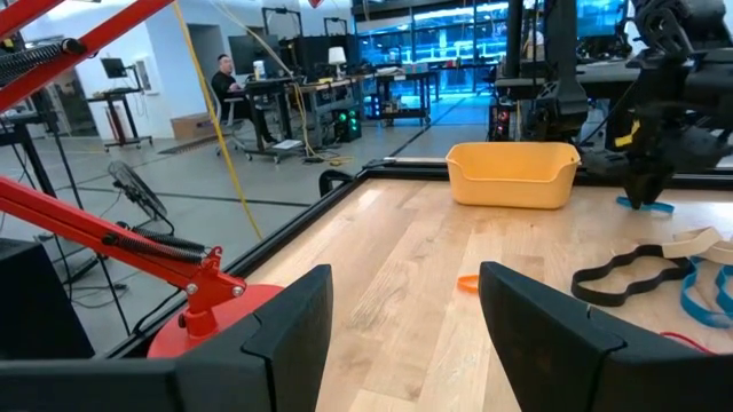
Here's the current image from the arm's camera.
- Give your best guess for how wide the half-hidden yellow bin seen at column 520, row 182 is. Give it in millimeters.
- Something like 185 mm.
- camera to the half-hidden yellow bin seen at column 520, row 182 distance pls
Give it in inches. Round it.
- It's about 22 in away.
